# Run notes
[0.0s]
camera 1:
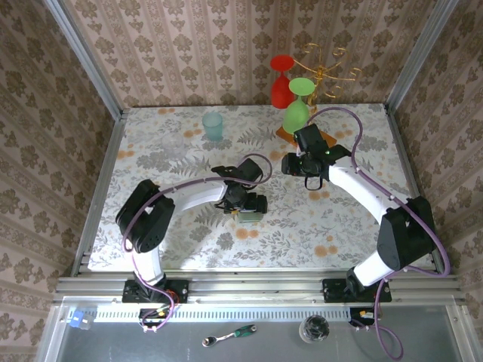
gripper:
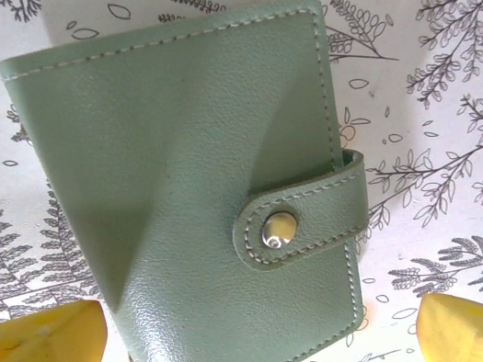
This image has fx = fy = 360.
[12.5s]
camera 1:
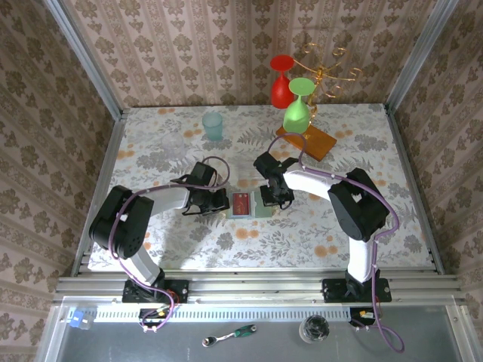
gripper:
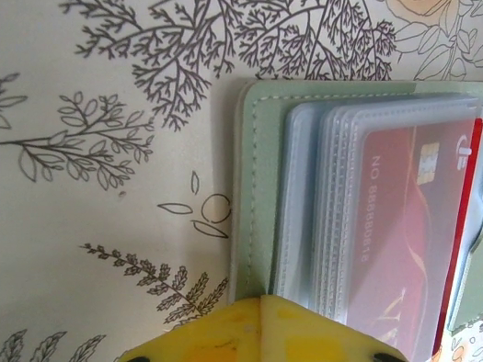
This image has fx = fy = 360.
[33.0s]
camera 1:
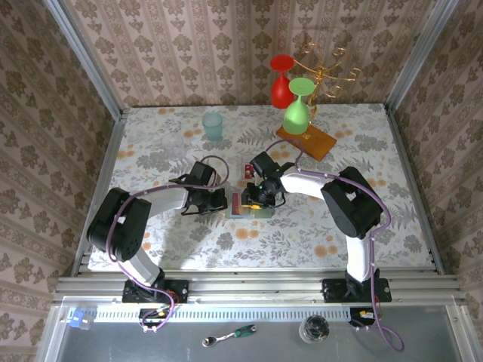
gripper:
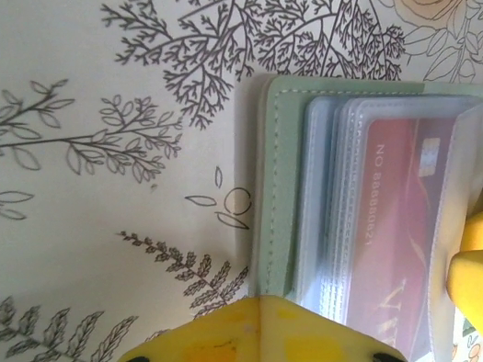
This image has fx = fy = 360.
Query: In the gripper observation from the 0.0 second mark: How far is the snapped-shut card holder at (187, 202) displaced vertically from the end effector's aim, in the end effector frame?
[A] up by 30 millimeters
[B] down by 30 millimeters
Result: [A]
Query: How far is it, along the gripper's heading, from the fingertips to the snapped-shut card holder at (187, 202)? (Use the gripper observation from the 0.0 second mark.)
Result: 6 millimeters
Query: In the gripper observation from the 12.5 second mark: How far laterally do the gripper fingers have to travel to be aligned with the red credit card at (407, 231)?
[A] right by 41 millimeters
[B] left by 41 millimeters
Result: [A]
